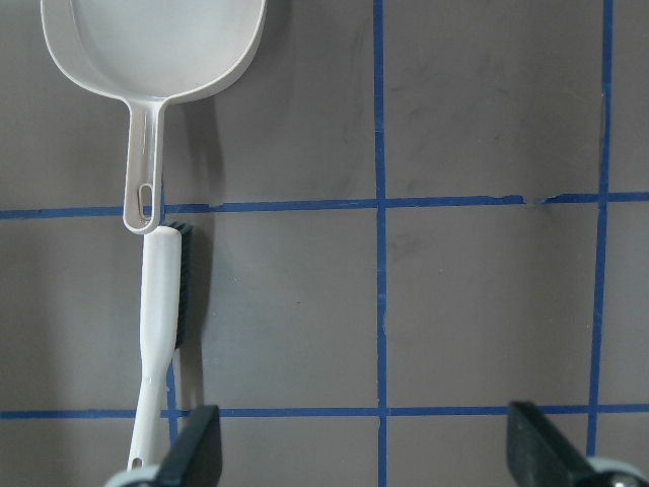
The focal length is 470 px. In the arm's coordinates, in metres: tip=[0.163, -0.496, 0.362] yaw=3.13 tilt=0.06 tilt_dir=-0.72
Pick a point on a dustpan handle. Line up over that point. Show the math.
Dustpan handle: pixel (143, 188)
Where the gripper would land: (353, 277)
Gap right in the picture: about -0.214 m
Gap up in the picture: about 0.101 m
Picture right, in the arm's axes = (cos(yaw), sin(yaw)) = (cos(3.13), sin(3.13)) = (-1.000, 0.012)
Picture up, in the arm's axes = (-sin(yaw), cos(yaw)) = (-0.012, -1.000)
Move = gap right * picture right + gap up * picture up = -0.214 * (-1.000, 0.012) + 0.101 * (-0.012, -1.000) = (0.213, -0.104) m
Target = tip + move = (0.163, -0.496) + (0.213, -0.104) = (0.376, -0.600) m
Distance to move = sqrt(0.213^2 + (-0.104)^2) = 0.237 m
Lined up already (within 0.02 m)? 0.237 >= 0.02, so no
